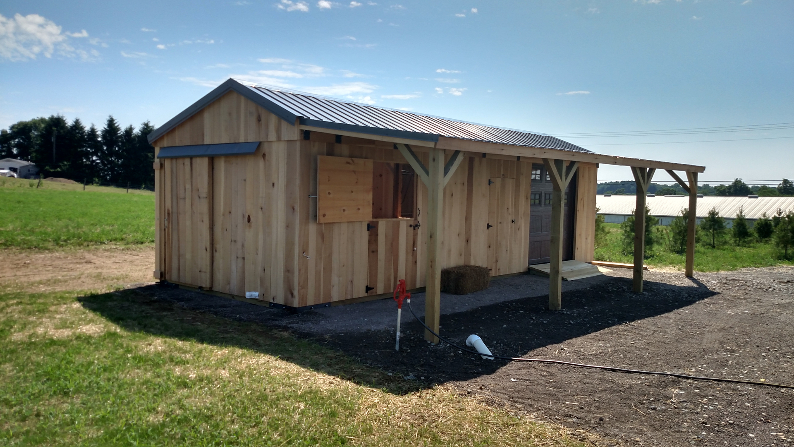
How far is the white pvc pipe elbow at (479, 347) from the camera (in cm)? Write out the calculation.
Edges: (467, 337), (494, 358)
Actual size ≈ 35.3 cm
Size in the image = √((494 − 467)² + (358 − 337)²) = 34 px
Focal length ≈ 520 px
Depth = focal length × actual size / size in the image = 520 × 35.3 / 34 = 539.9 cm
